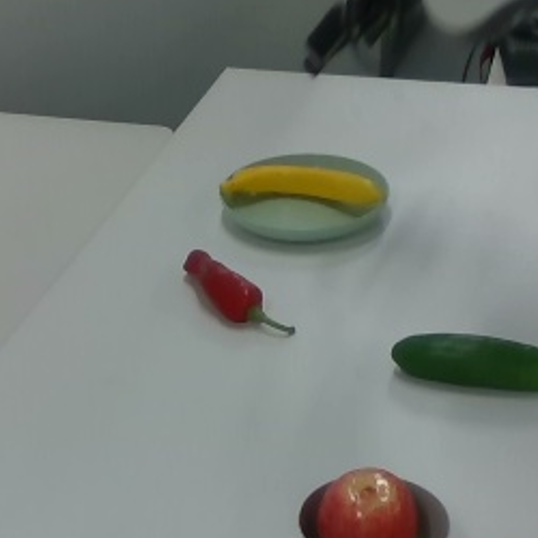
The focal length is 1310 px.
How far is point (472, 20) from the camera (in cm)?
113.1
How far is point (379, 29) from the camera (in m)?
1.44
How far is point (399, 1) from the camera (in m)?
1.30
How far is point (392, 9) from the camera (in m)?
1.31
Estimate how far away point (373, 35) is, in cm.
144.7
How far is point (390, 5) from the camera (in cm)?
131.1
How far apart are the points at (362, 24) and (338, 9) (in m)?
0.04
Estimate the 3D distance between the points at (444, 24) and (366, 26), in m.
0.21
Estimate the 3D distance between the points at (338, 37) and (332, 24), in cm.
1.4
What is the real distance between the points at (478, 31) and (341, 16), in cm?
21.3
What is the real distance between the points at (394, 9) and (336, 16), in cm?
5.8
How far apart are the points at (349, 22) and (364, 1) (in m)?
0.03
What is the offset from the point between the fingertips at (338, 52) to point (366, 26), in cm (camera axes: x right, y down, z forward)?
1.7, -0.3, -8.4
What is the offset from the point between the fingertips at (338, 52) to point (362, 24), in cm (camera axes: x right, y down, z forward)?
1.2, -0.5, -8.5
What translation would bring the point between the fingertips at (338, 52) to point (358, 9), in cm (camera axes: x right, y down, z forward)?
0.5, -1.4, -10.6
